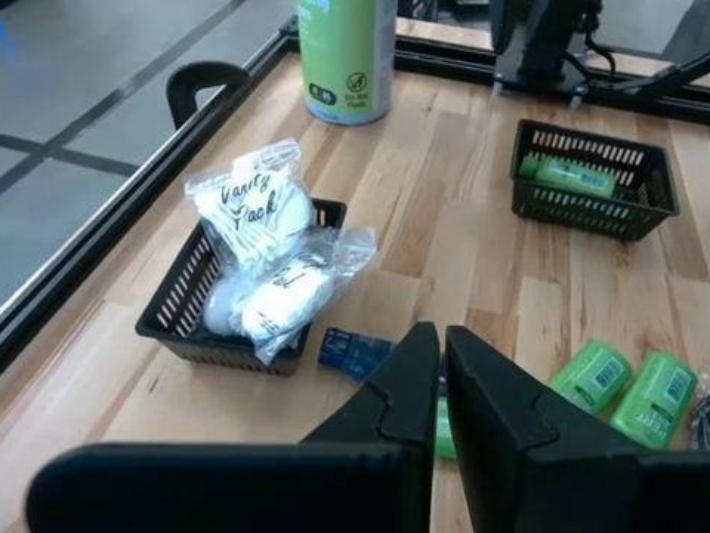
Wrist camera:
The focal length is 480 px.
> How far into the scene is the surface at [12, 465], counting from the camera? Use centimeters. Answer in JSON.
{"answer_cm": 32.3}
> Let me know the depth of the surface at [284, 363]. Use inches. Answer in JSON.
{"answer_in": 13.1}
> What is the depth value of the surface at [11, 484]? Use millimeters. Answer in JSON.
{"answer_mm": 315}
